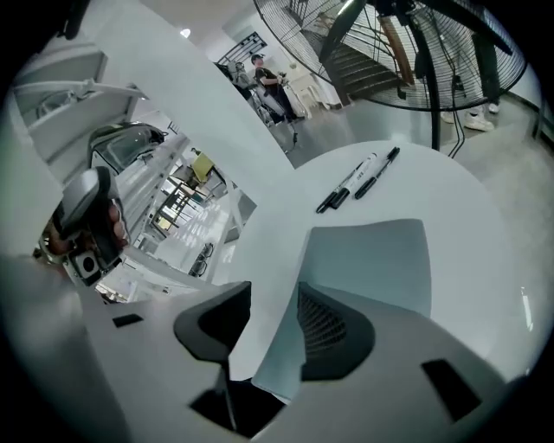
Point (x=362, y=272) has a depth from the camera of 13 cm.
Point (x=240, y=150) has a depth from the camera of 47 cm.
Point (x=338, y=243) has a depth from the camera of 17 cm.
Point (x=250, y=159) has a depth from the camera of 50 cm.
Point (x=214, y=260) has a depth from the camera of 45 cm.
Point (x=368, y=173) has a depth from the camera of 20 cm.
